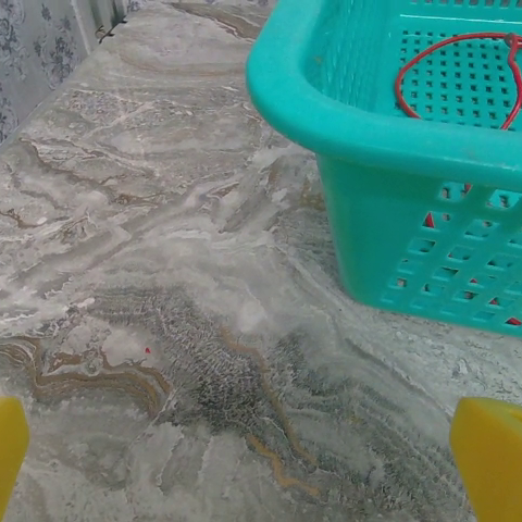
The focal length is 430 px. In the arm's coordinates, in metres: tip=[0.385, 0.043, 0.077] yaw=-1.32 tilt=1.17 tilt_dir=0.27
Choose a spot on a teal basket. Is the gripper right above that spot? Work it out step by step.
Teal basket: pixel (450, 207)
Spot straight below the gripper: (244, 490)
Offset right in the picture ≈ 0.052 m
Offset up in the picture ≈ 0.042 m
Picture right, in the arm's axes = (cos(yaw), sin(yaw)) = (cos(-1.32), sin(-1.32)) = (0.248, -0.969)
Picture up, in the arm's axes = (-sin(yaw), cos(yaw)) = (0.969, 0.248)
Move = offset right × picture right + offset up × picture up = 0.052 × (0.248, -0.969) + 0.042 × (0.969, 0.248) = (0.054, -0.040) m
New position = tip + move = (0.385, 0.043) + (0.054, -0.040) = (0.439, 0.003) m
Distance to move = √(0.054² + (-0.040)²) = 0.067 m
Lined up (within 0.02 m)? 0.067 ≥ 0.02, so no
